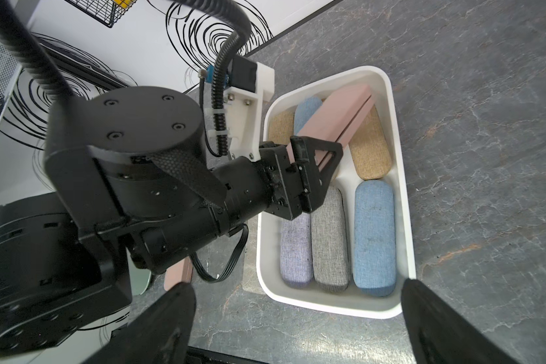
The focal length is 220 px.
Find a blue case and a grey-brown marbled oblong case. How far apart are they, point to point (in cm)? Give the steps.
Blue case: at (375, 230), depth ≈ 33.2 cm
Grey-brown marbled oblong case: at (331, 267), depth ≈ 35.0 cm
Gap in the image plane ≈ 8.7 cm
Depth gap = 35.0 − 33.2 = 1.8 cm
Total distance = √(gap in the image plane² + depth gap²) = √(8.7² + 1.8²) = 8.9 cm
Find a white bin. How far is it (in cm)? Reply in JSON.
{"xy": [353, 302], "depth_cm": 31.2}
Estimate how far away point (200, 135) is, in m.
0.12
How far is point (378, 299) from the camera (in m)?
0.32
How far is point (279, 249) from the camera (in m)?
0.42
